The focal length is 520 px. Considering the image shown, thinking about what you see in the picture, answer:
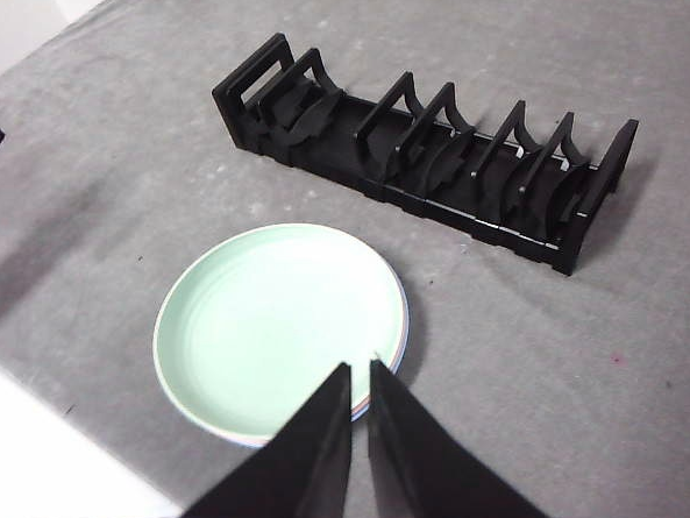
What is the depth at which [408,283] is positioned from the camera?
18.65 inches

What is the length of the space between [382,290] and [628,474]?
0.223 metres

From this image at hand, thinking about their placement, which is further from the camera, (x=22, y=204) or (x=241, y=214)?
(x=22, y=204)

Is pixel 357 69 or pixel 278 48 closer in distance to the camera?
pixel 278 48

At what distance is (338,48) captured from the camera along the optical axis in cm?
71.4

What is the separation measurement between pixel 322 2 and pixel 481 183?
48.5 cm

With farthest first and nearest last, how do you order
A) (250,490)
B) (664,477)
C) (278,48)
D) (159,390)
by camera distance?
1. (278,48)
2. (159,390)
3. (664,477)
4. (250,490)

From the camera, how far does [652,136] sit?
20.58 inches

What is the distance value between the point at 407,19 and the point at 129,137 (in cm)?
40.6

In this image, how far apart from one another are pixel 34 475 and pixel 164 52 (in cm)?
59.5

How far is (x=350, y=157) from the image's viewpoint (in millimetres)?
557

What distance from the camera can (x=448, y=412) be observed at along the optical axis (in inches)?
15.72

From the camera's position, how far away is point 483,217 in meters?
0.470

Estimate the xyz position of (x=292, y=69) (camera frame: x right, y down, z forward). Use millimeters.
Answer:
(-58, -210, 581)

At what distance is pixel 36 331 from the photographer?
518 mm

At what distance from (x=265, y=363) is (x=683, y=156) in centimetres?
44.0

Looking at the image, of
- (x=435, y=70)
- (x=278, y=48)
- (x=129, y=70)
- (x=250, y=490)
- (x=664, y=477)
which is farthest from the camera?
(x=129, y=70)

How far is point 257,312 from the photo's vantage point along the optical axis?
1.552 ft

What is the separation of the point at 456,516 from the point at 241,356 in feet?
1.310

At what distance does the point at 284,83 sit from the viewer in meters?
0.579

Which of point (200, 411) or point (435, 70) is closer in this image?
point (200, 411)

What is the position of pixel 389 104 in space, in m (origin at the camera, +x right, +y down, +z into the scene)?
(0.045, -0.159, 0.535)

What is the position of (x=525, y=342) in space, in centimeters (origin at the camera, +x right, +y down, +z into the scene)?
(14.5, 6.8, 42.1)
